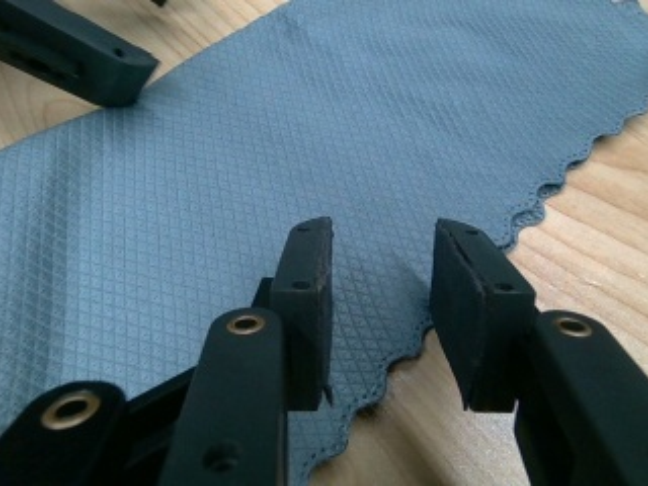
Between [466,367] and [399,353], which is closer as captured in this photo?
[466,367]

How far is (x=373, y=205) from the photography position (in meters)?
0.125

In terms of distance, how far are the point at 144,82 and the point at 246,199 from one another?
0.170ft

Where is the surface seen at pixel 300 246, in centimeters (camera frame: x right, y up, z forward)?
(-0.4, -0.1, 8.4)

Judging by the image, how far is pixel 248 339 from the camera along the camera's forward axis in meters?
0.065

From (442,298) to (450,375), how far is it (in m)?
0.024

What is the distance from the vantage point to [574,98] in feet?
0.478

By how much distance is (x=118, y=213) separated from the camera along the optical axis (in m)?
0.127

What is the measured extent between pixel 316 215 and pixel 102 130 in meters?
0.076

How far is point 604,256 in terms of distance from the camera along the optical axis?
4.52 inches

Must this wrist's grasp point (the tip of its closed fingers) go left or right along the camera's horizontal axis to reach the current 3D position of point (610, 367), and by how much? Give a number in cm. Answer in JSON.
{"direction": "right", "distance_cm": 2.3}

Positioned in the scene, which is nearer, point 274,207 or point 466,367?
point 466,367

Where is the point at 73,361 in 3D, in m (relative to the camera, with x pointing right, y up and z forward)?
(-0.052, -0.025, 0.094)

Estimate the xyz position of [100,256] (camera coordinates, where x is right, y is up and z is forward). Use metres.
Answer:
(-0.055, -0.003, 0.112)

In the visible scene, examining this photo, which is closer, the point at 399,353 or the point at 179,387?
the point at 179,387

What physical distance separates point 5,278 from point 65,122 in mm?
62

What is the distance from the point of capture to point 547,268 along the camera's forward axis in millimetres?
114

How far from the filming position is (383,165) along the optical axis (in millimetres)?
132

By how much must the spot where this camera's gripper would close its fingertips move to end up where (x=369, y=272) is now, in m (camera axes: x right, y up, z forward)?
(-0.003, -0.001, -0.002)

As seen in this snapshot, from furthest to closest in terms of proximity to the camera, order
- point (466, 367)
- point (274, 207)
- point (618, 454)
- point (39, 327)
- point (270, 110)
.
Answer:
point (270, 110), point (274, 207), point (39, 327), point (466, 367), point (618, 454)

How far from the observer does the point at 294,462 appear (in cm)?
8.7

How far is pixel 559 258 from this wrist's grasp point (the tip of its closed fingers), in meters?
0.049

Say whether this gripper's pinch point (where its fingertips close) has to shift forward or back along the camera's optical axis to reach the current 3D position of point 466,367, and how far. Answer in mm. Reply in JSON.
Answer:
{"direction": "back", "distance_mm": 38}

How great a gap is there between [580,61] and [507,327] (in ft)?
0.446

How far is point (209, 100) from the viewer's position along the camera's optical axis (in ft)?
0.486

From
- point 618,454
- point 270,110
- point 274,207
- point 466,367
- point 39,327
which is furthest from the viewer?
point 270,110

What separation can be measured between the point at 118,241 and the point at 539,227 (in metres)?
0.116
